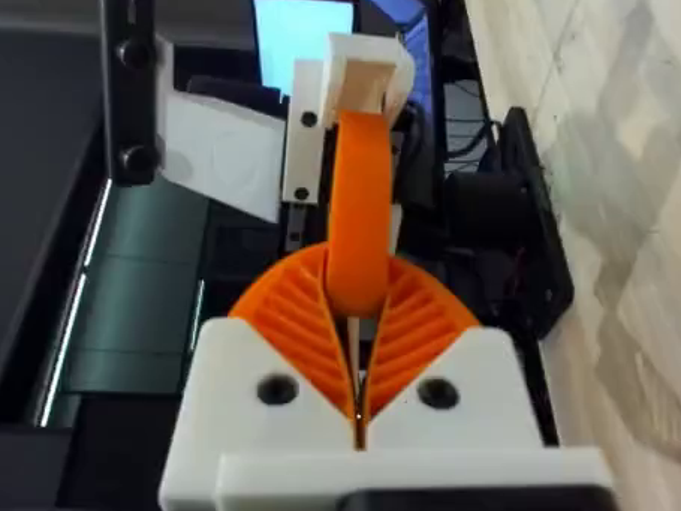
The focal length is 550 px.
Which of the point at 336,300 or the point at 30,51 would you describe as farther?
the point at 30,51

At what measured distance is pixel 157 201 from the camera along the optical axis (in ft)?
12.016

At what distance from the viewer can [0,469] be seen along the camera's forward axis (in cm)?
211.6

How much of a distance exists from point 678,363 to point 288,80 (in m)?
2.026

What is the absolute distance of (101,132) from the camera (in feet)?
10.736

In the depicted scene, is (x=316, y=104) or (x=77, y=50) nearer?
(x=316, y=104)

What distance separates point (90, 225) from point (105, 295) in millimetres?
453

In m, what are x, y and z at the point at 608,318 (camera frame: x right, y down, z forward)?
(0.160, 0.037, 0.326)

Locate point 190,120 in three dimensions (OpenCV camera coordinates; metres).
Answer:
(-0.089, -0.081, 0.325)

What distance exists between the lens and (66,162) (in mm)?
3012

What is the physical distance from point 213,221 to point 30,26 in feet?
5.736

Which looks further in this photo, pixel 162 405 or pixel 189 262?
pixel 189 262

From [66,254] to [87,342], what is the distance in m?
0.583

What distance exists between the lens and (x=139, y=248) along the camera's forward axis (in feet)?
11.418

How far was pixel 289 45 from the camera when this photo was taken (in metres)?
1.986

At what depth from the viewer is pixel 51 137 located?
310.8 centimetres

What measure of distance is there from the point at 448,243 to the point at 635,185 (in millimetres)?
155

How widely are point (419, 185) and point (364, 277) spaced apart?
0.258 metres

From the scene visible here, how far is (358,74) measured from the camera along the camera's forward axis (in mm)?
231

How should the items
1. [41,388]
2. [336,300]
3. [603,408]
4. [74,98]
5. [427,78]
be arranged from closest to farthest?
1. [336,300]
2. [603,408]
3. [427,78]
4. [41,388]
5. [74,98]

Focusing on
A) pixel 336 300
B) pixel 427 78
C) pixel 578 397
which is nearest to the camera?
pixel 336 300

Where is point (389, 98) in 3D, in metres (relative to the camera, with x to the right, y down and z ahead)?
(0.022, -0.070, 0.241)

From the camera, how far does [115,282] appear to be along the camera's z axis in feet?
10.973
